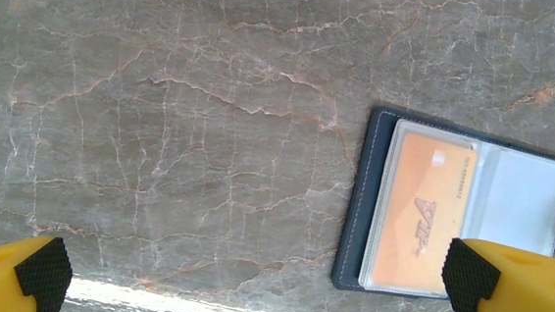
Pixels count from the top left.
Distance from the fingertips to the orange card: 16.2 cm.
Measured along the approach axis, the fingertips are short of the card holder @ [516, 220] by 11.9 cm.
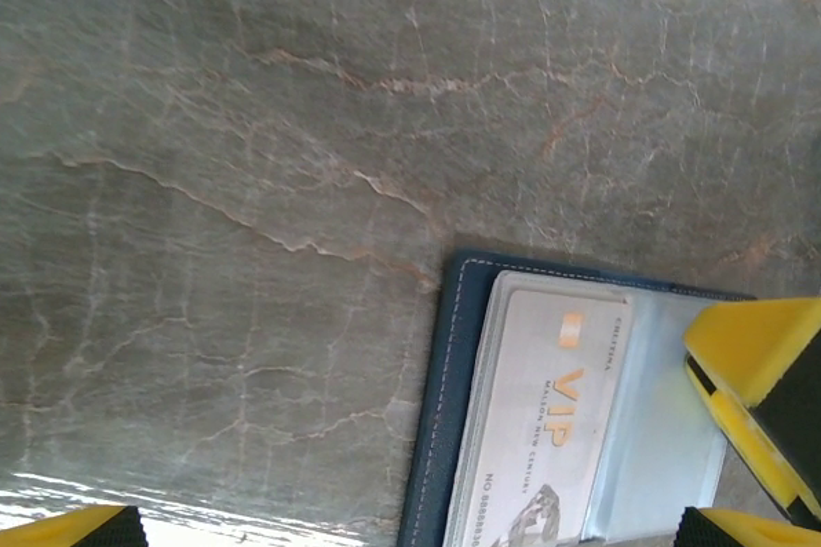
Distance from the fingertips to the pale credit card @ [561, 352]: 9.6 cm.
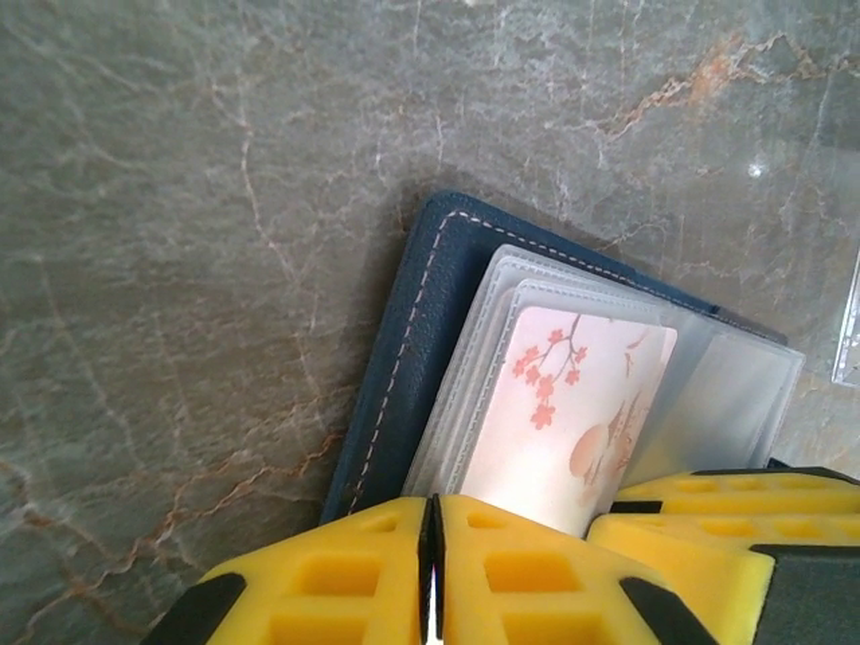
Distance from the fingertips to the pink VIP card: 4.0 cm.
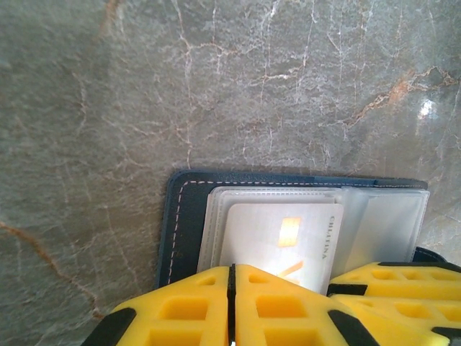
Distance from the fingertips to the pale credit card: 2.7 cm.
